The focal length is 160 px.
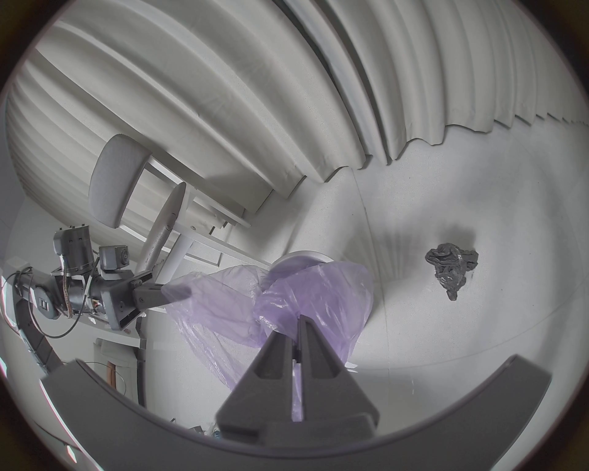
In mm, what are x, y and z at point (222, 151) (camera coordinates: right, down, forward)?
(-324, -381, 624)

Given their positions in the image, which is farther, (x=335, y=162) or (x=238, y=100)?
(x=335, y=162)

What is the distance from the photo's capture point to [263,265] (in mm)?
585

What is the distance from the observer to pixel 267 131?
1.834 ft

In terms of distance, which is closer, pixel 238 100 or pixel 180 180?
pixel 238 100

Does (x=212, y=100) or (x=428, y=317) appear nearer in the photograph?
(x=428, y=317)

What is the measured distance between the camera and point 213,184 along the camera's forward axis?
673 mm

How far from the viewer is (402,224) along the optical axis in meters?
0.434

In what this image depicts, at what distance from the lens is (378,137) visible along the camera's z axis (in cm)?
43.4

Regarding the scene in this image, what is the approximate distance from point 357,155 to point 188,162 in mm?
693

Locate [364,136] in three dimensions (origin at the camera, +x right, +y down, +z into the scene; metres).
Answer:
(0.255, -0.360, 0.486)

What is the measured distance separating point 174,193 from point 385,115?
744 millimetres

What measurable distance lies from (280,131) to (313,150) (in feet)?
0.461

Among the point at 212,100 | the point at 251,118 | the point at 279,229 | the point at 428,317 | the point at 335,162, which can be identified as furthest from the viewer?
the point at 279,229

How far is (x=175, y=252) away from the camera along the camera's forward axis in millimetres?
359

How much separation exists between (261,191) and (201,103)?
520 mm

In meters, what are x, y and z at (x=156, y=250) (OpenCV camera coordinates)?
(-0.340, 0.036, 0.316)

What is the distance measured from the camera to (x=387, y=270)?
41.1 cm

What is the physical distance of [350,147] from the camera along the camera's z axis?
510 millimetres

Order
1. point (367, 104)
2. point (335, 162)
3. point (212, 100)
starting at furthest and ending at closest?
1. point (335, 162)
2. point (212, 100)
3. point (367, 104)

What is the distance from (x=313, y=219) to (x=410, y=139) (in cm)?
53.5

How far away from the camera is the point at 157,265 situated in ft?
1.152

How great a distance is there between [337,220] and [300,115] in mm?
392
